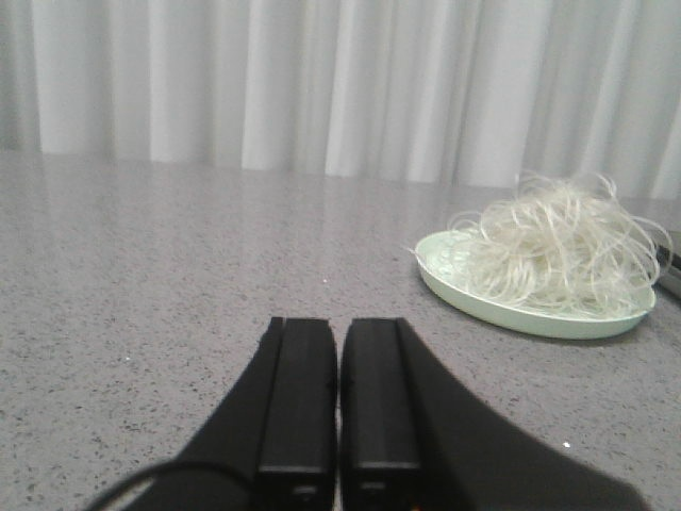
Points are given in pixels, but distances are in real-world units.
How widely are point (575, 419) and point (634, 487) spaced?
0.196 ft

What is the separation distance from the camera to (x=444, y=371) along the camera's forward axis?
0.092 metres

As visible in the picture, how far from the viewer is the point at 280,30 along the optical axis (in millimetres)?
729

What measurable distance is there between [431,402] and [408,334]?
0.027m

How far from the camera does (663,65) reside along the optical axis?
789 millimetres

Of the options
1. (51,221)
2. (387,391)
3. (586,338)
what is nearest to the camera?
(387,391)

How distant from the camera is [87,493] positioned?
0.679 ft

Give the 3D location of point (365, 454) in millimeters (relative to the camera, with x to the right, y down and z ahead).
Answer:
(3, 32, 76)

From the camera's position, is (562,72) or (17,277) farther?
(562,72)

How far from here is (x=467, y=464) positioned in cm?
6.5

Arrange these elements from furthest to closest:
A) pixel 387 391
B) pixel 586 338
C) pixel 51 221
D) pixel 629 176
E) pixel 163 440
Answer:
pixel 629 176, pixel 51 221, pixel 586 338, pixel 163 440, pixel 387 391

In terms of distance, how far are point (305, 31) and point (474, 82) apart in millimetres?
261

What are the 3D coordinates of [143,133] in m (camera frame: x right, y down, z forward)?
(-0.292, -0.145, 0.773)

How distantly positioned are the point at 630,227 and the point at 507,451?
0.397 metres

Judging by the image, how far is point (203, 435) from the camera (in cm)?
7.5

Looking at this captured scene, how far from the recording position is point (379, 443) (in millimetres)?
78

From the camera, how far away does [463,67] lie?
30.37 inches

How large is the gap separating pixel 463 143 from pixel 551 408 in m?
0.592

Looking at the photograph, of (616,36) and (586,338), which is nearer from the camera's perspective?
(586,338)

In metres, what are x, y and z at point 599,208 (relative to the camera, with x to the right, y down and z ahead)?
(0.197, -0.018, 0.401)

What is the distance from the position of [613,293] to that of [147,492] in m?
0.392

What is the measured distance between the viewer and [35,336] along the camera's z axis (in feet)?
1.007
